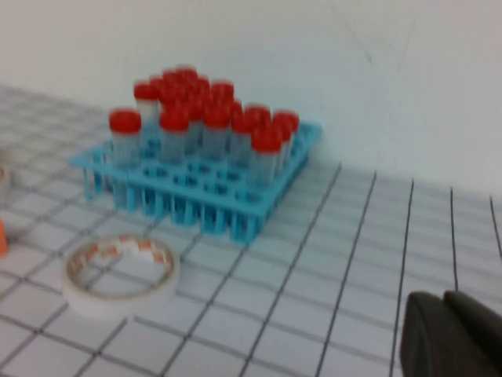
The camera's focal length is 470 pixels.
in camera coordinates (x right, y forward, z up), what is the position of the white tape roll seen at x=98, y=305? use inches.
(-3.9, 12.9, -3.0)
